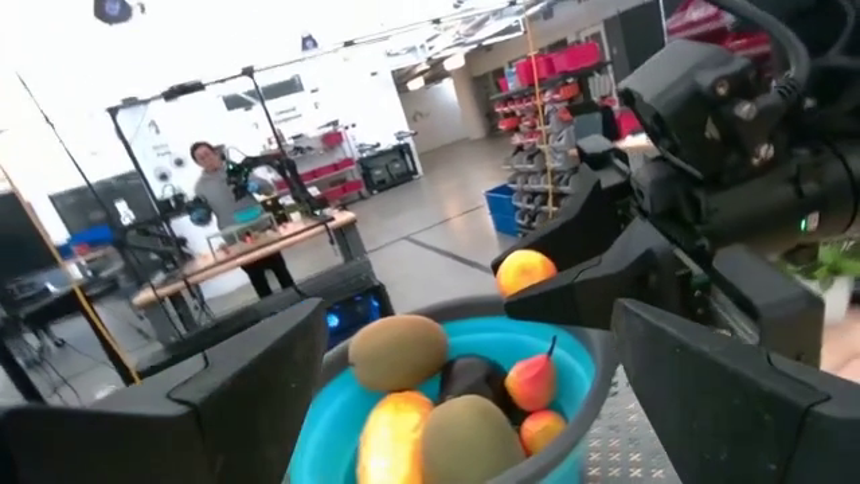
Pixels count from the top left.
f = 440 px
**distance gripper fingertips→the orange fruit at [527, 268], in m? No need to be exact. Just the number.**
0.12

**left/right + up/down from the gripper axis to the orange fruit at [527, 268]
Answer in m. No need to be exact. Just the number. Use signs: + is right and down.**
[0.04, 0.03]

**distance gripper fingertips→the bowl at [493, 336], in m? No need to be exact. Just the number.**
0.22

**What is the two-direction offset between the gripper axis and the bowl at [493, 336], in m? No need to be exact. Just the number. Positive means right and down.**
[0.03, 0.12]

